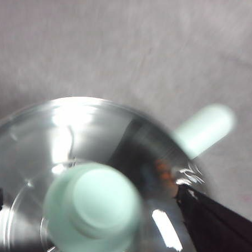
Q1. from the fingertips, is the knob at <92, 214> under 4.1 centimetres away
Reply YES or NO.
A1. YES.

